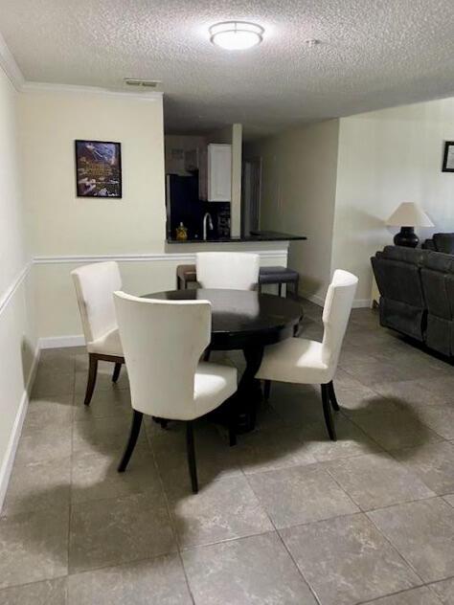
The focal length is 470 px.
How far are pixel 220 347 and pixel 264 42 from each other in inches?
68.5

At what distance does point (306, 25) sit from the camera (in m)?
2.37

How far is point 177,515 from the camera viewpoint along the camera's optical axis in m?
2.00

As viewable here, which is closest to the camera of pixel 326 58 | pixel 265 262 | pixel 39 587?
pixel 39 587

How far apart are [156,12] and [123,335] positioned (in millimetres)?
1537

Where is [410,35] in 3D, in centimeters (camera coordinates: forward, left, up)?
(250, -98, 143)

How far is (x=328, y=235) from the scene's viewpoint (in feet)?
18.5

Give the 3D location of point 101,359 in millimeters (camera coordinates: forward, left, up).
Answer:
(2965, 802, -363)

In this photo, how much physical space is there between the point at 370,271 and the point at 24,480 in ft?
15.0

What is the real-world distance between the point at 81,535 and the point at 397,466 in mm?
1544

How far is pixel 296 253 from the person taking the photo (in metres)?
6.57

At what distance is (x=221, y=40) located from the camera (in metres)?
2.46

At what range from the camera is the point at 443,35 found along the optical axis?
2.50 meters

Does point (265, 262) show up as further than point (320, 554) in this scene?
Yes

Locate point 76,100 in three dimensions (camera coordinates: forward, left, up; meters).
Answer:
(3.83, 1.24, 1.67)

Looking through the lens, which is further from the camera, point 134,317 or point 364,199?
point 364,199

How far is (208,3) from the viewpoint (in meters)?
2.10

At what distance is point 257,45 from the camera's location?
2.66 m

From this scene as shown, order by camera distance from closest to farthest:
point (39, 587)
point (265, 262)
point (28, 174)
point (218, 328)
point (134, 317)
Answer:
point (39, 587)
point (134, 317)
point (218, 328)
point (28, 174)
point (265, 262)

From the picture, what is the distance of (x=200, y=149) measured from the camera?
6984mm

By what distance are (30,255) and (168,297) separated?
1525 millimetres

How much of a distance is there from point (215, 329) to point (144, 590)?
116 centimetres

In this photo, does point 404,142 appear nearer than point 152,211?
No
